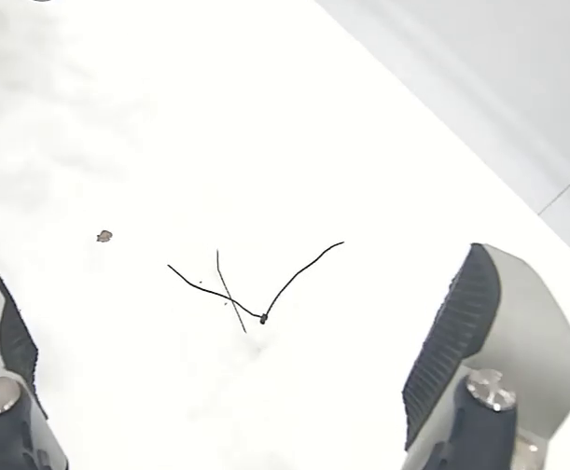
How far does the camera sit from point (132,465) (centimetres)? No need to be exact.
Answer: Depth: 33 cm.
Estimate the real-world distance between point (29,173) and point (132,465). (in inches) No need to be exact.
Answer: roughly 11 in
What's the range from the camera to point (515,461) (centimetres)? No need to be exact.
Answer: Maybe 8 cm.
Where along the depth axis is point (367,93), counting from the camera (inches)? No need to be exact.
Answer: It's 19 in away.
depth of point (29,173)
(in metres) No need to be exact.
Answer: Around 0.40 m.
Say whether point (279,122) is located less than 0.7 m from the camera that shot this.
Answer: yes
